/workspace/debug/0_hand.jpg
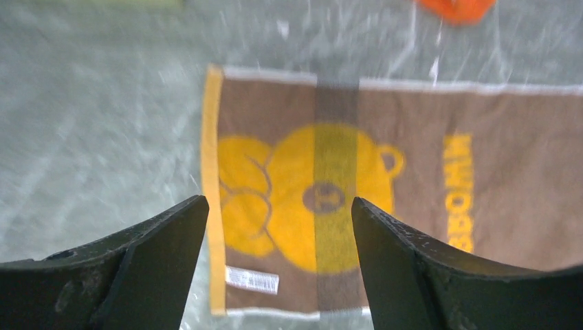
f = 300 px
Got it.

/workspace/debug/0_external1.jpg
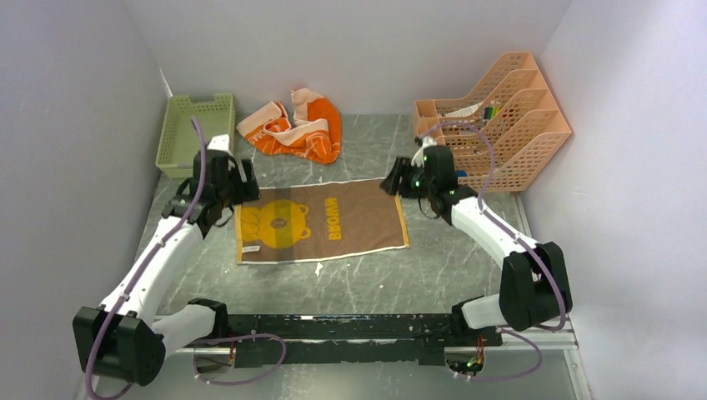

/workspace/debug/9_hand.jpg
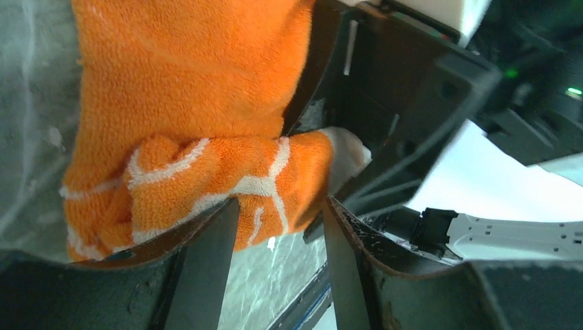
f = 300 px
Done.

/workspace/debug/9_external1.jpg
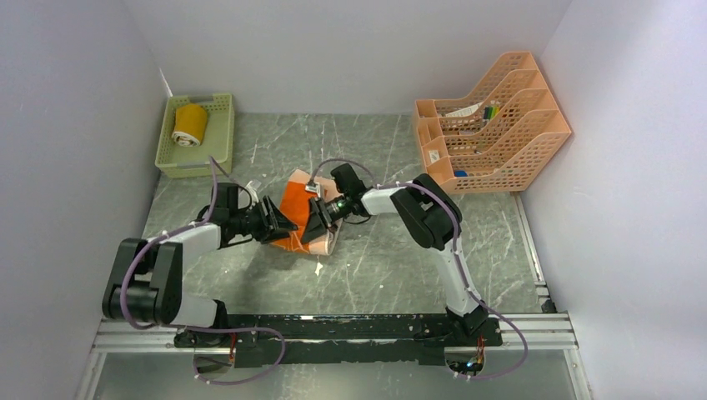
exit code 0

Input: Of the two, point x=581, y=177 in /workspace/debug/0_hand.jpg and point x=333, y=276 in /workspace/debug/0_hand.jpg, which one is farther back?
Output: point x=581, y=177 in /workspace/debug/0_hand.jpg
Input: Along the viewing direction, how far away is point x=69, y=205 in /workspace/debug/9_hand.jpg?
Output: ~11.3 cm
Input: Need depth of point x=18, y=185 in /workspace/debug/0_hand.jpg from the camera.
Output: ~27.2 cm
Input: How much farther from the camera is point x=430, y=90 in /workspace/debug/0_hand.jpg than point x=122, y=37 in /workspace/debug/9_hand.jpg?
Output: 23.6 cm
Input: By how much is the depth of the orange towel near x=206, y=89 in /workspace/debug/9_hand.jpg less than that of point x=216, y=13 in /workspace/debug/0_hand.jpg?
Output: 17.3 cm
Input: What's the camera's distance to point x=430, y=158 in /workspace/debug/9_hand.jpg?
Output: ~15.9 cm
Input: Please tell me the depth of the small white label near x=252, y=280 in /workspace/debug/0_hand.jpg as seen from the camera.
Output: ~30.4 cm
